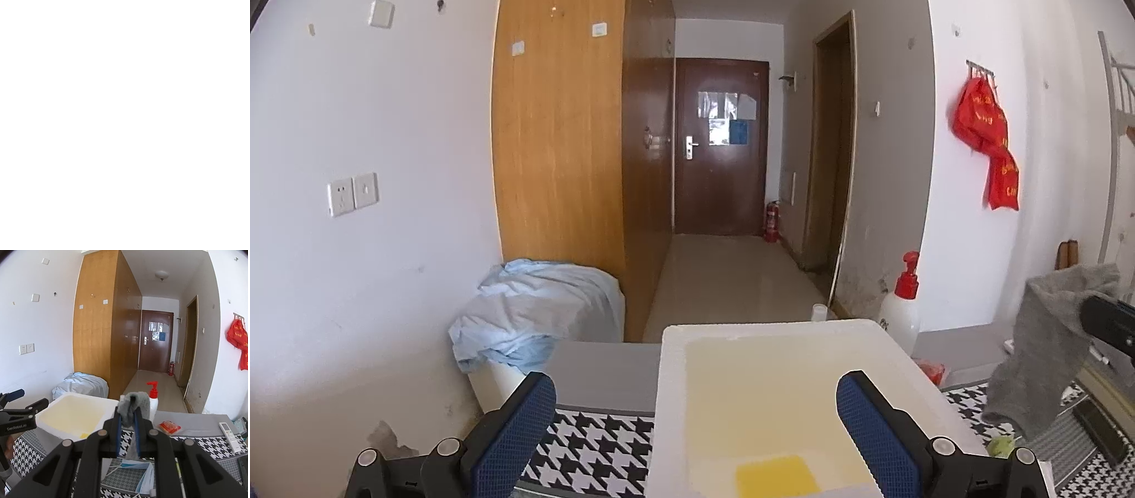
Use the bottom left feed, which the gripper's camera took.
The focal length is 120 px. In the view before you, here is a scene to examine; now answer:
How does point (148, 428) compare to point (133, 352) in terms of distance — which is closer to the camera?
point (148, 428)

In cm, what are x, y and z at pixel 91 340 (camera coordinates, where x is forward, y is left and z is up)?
(141.1, 41.7, 42.8)

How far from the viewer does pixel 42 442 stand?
0.196m

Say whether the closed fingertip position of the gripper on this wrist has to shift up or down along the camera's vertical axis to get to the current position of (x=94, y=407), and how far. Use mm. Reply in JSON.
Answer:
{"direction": "down", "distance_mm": 51}

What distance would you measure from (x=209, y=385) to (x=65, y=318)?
1.952m

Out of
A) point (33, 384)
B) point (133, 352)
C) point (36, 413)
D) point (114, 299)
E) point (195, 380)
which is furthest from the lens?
point (133, 352)

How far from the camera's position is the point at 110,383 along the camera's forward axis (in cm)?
154.5

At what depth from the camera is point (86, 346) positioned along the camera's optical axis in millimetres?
1455

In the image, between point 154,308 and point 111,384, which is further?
point 154,308

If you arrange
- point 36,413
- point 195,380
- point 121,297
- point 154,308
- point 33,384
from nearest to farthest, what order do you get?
point 36,413 < point 33,384 < point 121,297 < point 195,380 < point 154,308

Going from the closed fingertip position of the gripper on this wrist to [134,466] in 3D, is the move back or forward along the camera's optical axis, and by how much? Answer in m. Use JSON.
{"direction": "forward", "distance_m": 0.101}

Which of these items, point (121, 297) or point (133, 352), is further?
point (133, 352)

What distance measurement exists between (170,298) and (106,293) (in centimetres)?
285.3

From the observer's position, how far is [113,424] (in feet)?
0.277

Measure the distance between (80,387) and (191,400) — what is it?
1.659 m

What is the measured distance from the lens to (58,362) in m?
1.271

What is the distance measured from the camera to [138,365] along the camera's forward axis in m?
3.870

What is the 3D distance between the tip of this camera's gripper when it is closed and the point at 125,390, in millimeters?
2269

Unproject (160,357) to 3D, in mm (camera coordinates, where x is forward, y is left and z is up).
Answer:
(3599, -1171, 542)

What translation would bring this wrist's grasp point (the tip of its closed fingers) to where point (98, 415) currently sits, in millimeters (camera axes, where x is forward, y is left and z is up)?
(183, 79, -74)

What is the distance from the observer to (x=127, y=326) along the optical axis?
6.460 feet

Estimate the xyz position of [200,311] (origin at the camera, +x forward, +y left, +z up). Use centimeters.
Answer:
(139.6, -122.0, 103.3)

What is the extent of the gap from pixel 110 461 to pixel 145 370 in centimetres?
369.2

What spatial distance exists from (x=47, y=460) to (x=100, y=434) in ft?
0.132

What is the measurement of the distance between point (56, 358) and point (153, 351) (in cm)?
300.2

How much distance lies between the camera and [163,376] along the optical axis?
3.369 meters

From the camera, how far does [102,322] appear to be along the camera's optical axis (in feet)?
4.294
